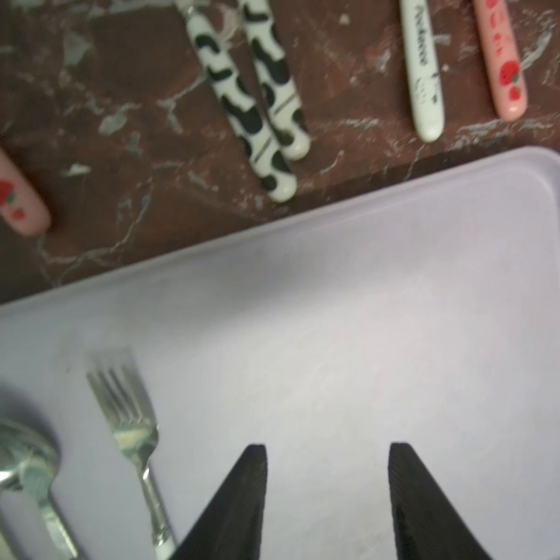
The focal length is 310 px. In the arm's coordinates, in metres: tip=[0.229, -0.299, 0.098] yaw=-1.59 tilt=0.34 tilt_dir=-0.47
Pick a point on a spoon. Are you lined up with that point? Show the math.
Spoon: pixel (1, 460)
Spot straight below the gripper: (304, 350)
Error right in the image ≈ -0.144 m
Error up in the image ≈ -0.037 m
Image right, in the arm's axes = (cos(yaw), sin(yaw)) = (cos(-1.59), sin(-1.59)) = (-0.019, -1.000)
Image up, in the arm's axes = (-sin(yaw), cos(yaw)) = (1.000, -0.019)
Move = error right × image right + error up × image up = -0.144 × (-0.019, -1.000) + (-0.037) × (1.000, -0.019) = (-0.034, 0.145) m
New position = tip + move = (0.229, -0.299) + (-0.034, 0.145) = (0.195, -0.154) m
Length of the move = √((-0.034)² + 0.145²) = 0.149 m
Lined up (within 0.02 m)? 0.149 ≥ 0.02, so no
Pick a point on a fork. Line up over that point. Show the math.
Fork: pixel (127, 416)
Spot straight below the gripper: (304, 350)
Error right in the image ≈ -0.095 m
Error up in the image ≈ -0.030 m
Image right, in the arm's axes = (cos(yaw), sin(yaw)) = (cos(-1.59), sin(-1.59)) = (-0.019, -1.000)
Image up, in the arm's axes = (-sin(yaw), cos(yaw)) = (1.000, -0.019)
Move = error right × image right + error up × image up = -0.095 × (-0.019, -1.000) + (-0.030) × (1.000, -0.019) = (-0.028, 0.096) m
New position = tip + move = (0.229, -0.299) + (-0.028, 0.096) = (0.201, -0.203) m
Length of the move = √((-0.028)² + 0.096²) = 0.100 m
Lined up before moving (within 0.02 m)? 0.100 ≥ 0.02, so no
